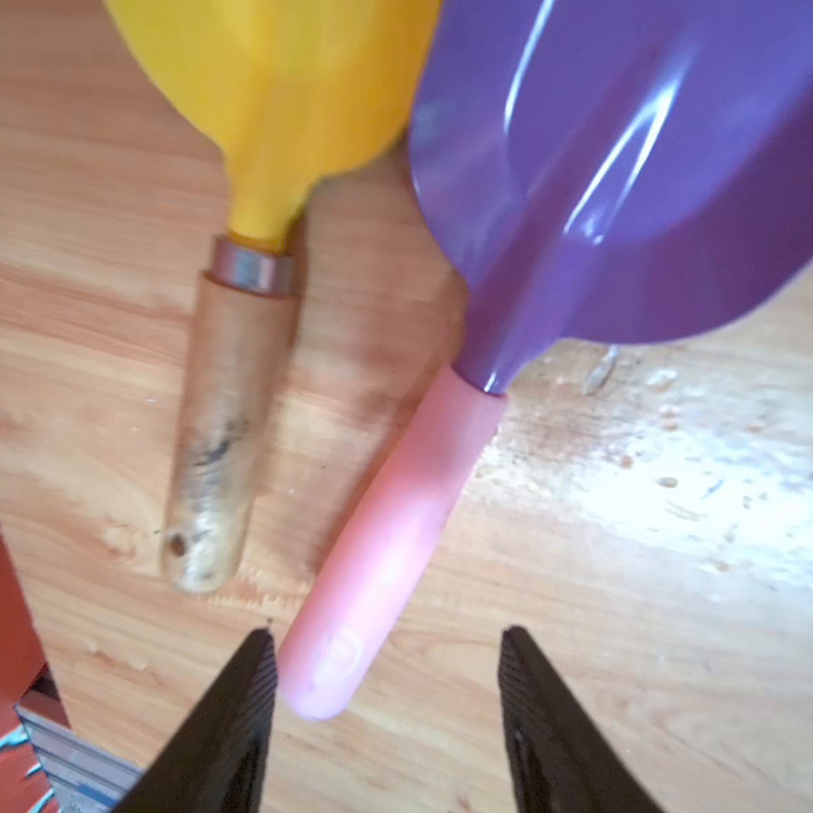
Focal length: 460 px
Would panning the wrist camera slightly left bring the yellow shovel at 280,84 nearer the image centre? yes
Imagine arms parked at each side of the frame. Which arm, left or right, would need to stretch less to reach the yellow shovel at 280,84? left
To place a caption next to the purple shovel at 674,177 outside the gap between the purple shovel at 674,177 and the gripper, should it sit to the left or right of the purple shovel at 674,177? right
